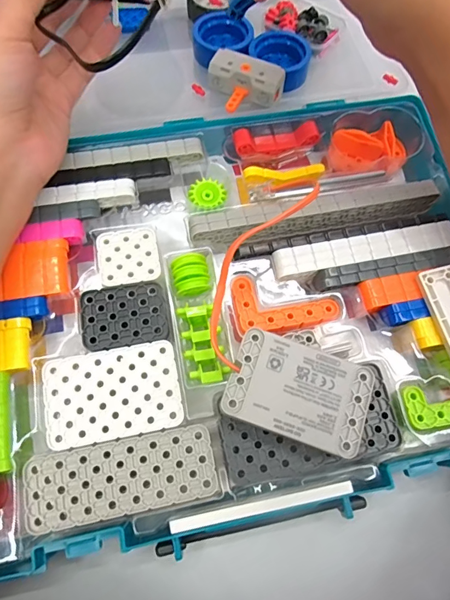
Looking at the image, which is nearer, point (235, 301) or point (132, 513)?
point (132, 513)

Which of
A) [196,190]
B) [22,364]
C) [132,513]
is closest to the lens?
[132,513]

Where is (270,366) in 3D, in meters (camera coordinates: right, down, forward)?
(0.025, 0.037, 0.234)

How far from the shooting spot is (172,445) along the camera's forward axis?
9.39 inches

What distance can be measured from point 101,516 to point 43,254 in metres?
0.16

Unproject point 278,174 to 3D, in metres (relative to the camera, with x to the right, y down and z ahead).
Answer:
(0.039, -0.090, 0.305)

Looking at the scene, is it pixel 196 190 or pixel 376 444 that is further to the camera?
pixel 196 190

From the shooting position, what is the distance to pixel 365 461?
0.24 meters

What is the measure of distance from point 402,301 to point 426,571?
0.16 metres

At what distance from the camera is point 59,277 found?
266 millimetres

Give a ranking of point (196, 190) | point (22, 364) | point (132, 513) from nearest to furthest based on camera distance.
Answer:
point (132, 513) < point (22, 364) < point (196, 190)

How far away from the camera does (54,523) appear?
0.22 meters

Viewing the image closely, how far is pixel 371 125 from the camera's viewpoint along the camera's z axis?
33.8 centimetres

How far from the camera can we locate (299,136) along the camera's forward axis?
1.034 ft

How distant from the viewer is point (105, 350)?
25.2cm

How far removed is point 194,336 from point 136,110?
0.655 feet

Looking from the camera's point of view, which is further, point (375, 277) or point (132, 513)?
point (375, 277)

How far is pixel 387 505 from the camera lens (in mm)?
268

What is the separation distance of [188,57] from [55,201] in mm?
174

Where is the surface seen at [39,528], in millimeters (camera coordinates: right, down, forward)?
(-97, 119, 221)

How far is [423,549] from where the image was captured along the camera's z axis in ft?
0.85

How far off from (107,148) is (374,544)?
0.31 metres

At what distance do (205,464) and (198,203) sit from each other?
169 mm
